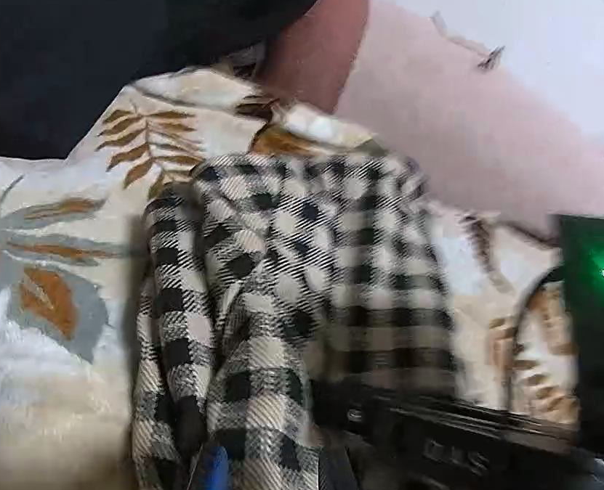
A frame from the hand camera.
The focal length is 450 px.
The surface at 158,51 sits 396 mm from the camera.
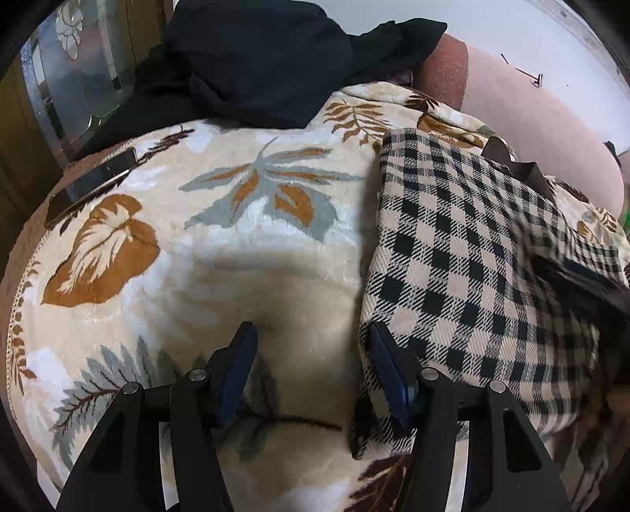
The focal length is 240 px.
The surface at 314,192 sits 191 mm from the camera.
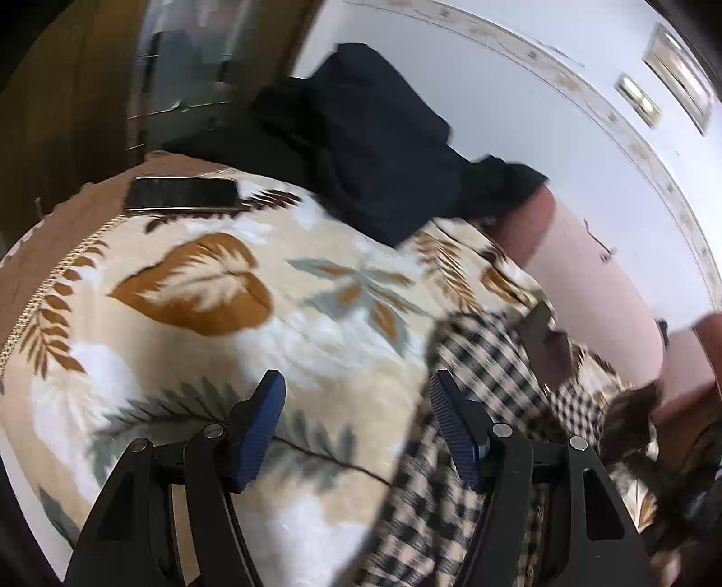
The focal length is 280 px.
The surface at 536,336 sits 374 mm from the camera.
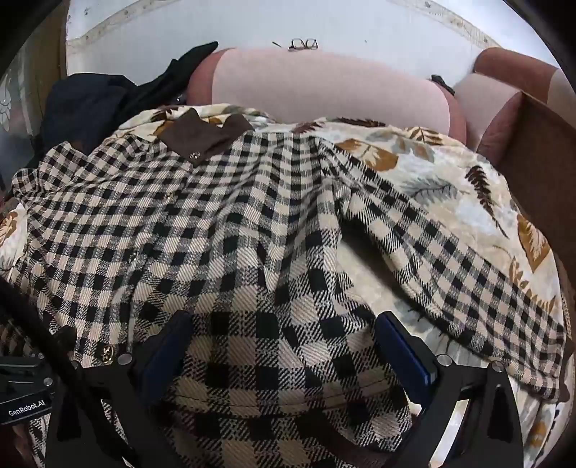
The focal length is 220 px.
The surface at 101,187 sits 202 mm from the camera.
